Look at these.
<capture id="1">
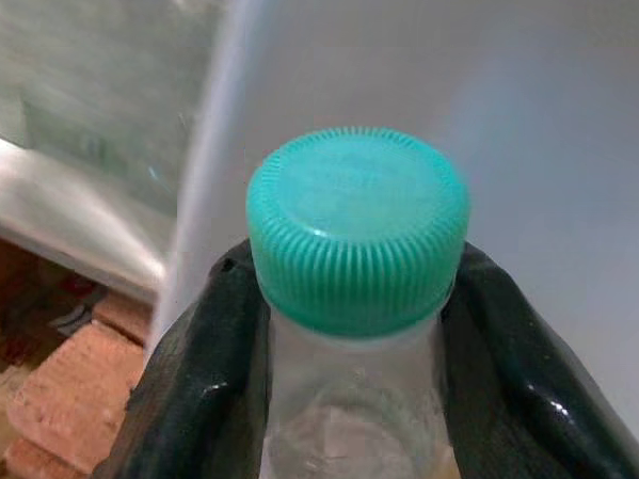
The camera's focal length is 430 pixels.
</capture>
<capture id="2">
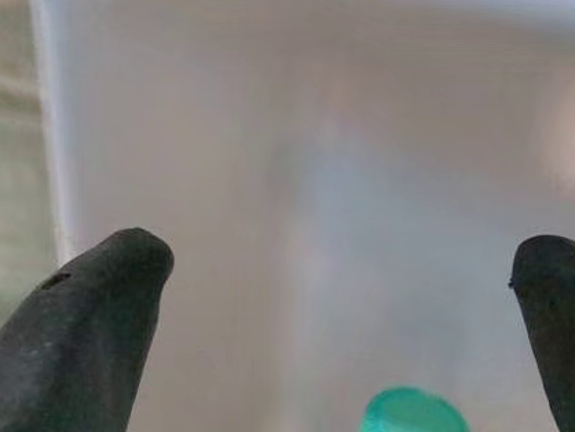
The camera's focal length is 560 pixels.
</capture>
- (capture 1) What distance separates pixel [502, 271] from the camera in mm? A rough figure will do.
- 72 millimetres.
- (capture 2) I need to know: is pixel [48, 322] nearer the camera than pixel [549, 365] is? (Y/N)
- Y.
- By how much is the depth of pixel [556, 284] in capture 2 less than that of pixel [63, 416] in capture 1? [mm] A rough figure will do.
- 219 millimetres.
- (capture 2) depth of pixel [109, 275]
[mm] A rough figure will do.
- 78 millimetres.
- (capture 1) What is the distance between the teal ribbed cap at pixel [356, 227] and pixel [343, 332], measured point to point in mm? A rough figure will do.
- 17 millimetres.
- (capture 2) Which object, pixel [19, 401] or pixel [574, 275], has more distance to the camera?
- Pixel [574, 275].
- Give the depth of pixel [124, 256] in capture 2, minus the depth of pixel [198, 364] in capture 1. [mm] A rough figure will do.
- 26 millimetres.
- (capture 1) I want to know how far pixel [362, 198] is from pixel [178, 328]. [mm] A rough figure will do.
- 35 millimetres.
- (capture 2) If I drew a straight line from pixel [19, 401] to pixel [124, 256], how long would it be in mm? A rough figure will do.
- 31 millimetres.
